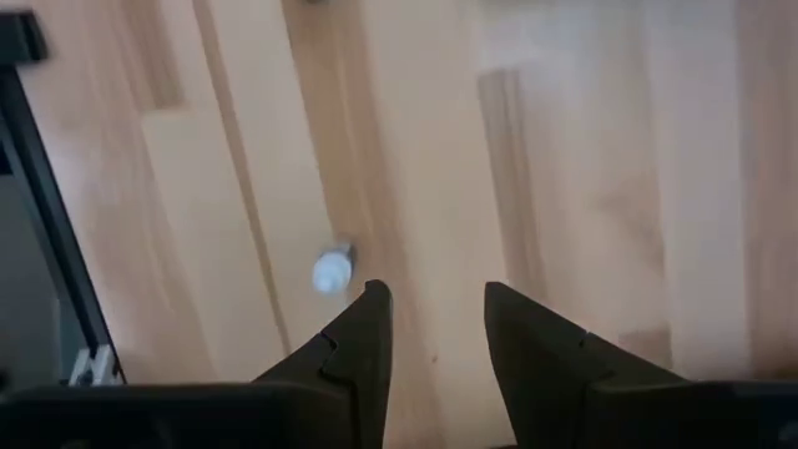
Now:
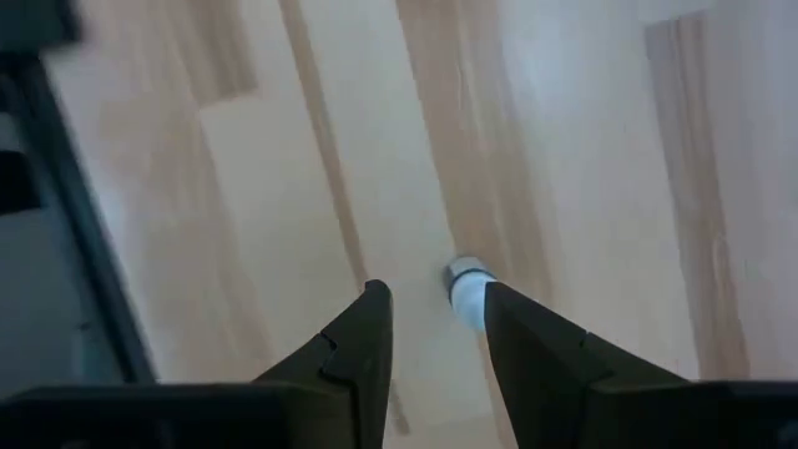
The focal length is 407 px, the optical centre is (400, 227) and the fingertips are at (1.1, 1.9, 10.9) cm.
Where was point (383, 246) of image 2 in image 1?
[280, 232]
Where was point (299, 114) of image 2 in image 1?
[216, 125]
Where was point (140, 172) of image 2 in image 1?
[93, 161]
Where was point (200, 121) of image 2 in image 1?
[140, 125]
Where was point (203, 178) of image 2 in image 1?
[142, 170]
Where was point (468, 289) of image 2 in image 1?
[328, 263]
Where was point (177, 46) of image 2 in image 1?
[122, 66]
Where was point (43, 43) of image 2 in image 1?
[17, 59]
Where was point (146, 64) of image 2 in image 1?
[97, 78]
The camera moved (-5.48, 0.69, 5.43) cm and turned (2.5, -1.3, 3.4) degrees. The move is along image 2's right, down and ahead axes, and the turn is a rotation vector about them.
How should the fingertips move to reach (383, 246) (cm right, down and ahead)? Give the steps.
In image 1: (280, 232)
Lens distortion: small
Corrected for the turn = (280, 232) rotated by (-2.5, 1.3, -3.4) degrees = (291, 256)
Shift in x = 291 - 383 = -92 px
Pixels from centre = 291 - 400 = -109 px
Depth = (focal length * move right - pixels from centre * move ahead) / shift = (407 * (-5.48) - (-109) * 5.43) / (-92) = (-2230.36 - (-591.87)) / (-92) = -1638.49 / (-92) = 17.8 cm
Right of the camera = (x - centre x) * depth / focal length = (383 - 400) * 17.8 / 407 = -0.7 cm
Down from the camera = (y - centre y) * depth / focal length = (246 - 227) * 17.8 / 407 = 0.8 cm
From the fingertips = (right, down, depth) - fingertips = (-0.7, 0.8, 17.8) - (1.1, 1.9, 10.9) = (-1.8, -1.1, 6.9) cm
Between the fingers? no
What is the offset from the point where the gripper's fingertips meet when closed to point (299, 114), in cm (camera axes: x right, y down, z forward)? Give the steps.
In image 1: (216, 125)
Lens distortion: small
Corrected for the turn = (216, 125) rotated by (-2.5, 1.3, -3.4) degrees = (224, 155)
Shift in x = 224 - 299 = -75 px
Pixels from centre = 224 - 400 = -176 px
Depth = (focal length * move right - pixels from centre * move ahead) / shift = (407 * (-5.48) - (-176) * 5.43) / (-75) = (-2230.36 - (-955.68)) / (-75) = -1274.68 / (-75) = 17.0 cm
Right of the camera = (x - centre x) * depth / focal length = (299 - 400) * 17.0 / 407 = -4.2 cm
Down from the camera = (y - centre y) * depth / focal length = (114 - 227) * 17.0 / 407 = -4.7 cm
From the fingertips = (right, down, depth) - fingertips = (-4.2, -4.7, 17.0) - (1.1, 1.9, 10.9) = (-5.3, -6.6, 6.1) cm
Between the fingers? no
